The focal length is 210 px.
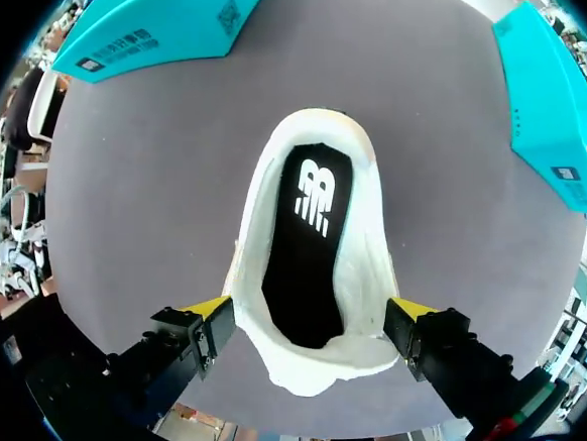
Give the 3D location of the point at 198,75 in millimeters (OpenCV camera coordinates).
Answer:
(-123, -180, 200)

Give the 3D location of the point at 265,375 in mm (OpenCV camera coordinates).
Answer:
(-46, 227, 249)

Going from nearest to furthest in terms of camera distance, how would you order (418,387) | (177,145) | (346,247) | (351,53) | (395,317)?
(395,317) → (346,247) → (351,53) → (177,145) → (418,387)

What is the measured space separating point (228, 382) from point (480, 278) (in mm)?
418

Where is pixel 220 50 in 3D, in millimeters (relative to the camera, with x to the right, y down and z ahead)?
(-92, -201, 182)

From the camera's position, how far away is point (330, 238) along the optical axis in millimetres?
169

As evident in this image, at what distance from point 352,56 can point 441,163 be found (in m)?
0.16

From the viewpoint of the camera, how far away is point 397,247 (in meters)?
0.21

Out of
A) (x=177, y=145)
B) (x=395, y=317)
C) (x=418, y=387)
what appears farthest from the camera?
(x=418, y=387)

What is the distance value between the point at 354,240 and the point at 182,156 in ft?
0.68

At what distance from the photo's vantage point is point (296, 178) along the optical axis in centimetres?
16.9

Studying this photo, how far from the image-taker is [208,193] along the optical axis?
0.22 m

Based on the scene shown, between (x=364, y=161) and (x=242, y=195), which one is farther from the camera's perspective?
(x=242, y=195)

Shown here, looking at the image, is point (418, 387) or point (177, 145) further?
point (418, 387)

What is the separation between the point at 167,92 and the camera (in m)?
0.21

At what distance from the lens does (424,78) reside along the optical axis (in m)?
0.18

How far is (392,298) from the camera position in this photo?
0.10m

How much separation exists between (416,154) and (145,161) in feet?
1.07

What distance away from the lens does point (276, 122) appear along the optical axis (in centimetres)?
20.2

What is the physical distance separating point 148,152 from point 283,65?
0.648 feet

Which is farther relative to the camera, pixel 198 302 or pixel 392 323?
pixel 198 302

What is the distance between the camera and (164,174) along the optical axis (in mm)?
221

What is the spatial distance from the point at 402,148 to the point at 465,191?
99mm
